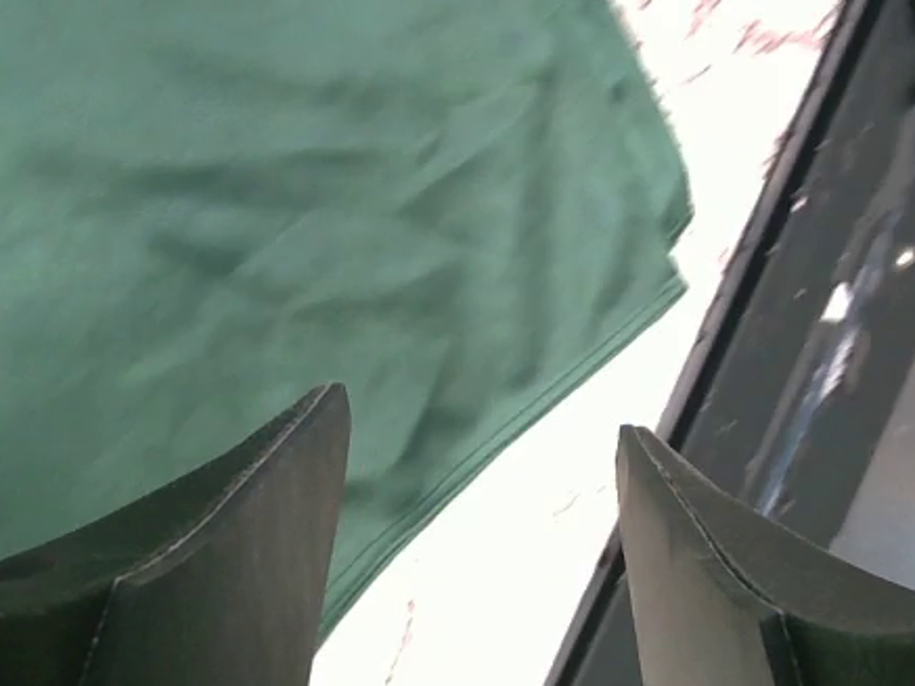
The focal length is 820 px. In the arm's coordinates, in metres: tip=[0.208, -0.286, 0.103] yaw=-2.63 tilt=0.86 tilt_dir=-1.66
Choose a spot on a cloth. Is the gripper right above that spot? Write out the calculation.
Cloth: pixel (233, 120)
Going straight down, the gripper lands at: (317, 356)
Offset right in the picture ≈ -0.019 m
Offset up in the picture ≈ 0.061 m
Picture right, in the arm's axes = (cos(yaw), sin(yaw)) = (cos(-2.63), sin(-2.63)) = (-0.872, -0.490)
Picture up, in the arm's axes = (-sin(yaw), cos(yaw)) = (0.490, -0.872)
Move = offset right × picture right + offset up × picture up = -0.019 × (-0.872, -0.490) + 0.061 × (0.490, -0.872) = (0.046, -0.044) m
Goal = tip + move = (0.208, -0.286) + (0.046, -0.044) = (0.254, -0.330) m
Distance to move = √(0.046² + (-0.044)²) = 0.064 m
Lined up (within 0.02 m)? 0.064 ≥ 0.02, so no
